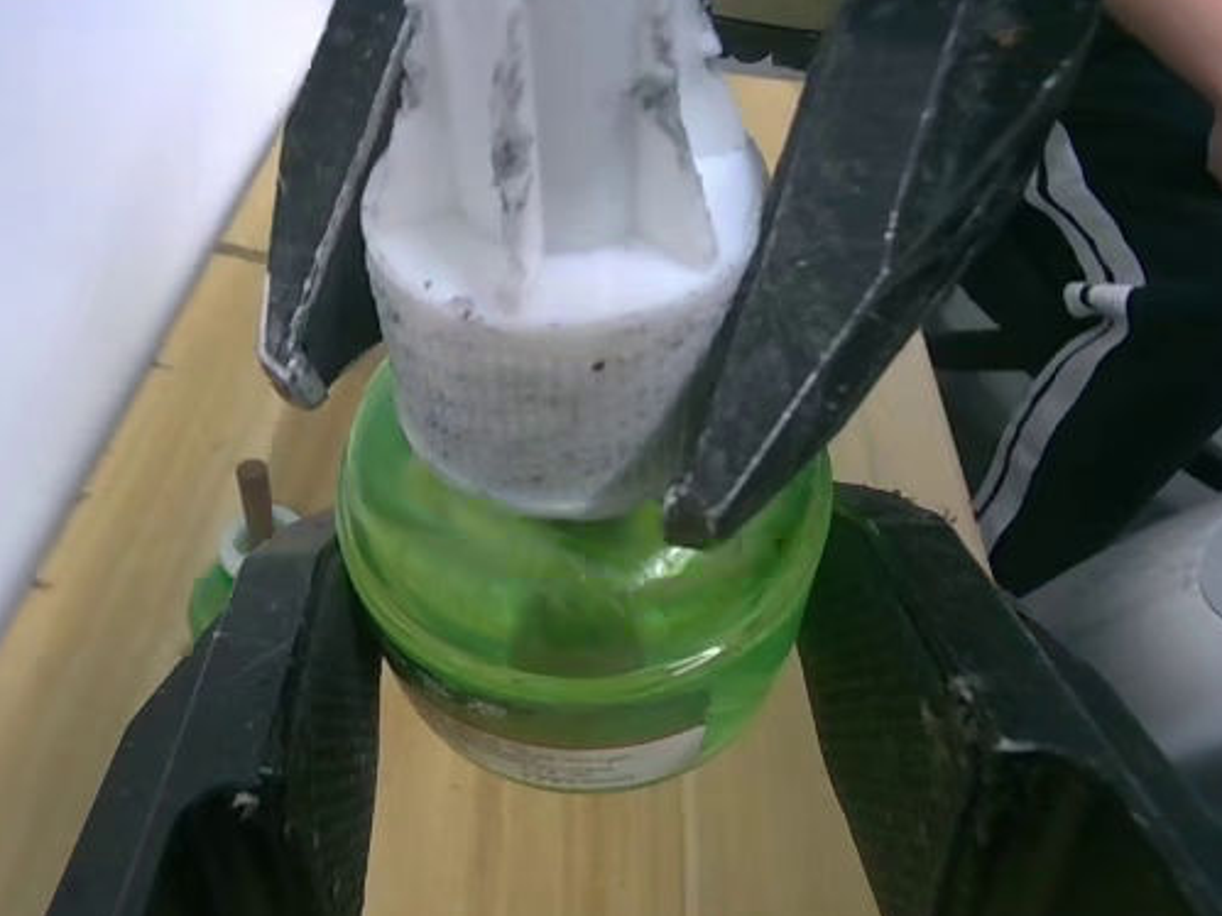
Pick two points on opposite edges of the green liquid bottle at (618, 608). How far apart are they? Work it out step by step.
Real size ≈ 3.6 cm
Edge pixels: (341, 550), (791, 645)
Apparent size = √((791 - 341)² + (645 - 550)²) = 460 px
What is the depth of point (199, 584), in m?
0.322
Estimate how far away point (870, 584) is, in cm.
7.5
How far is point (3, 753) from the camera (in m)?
0.280
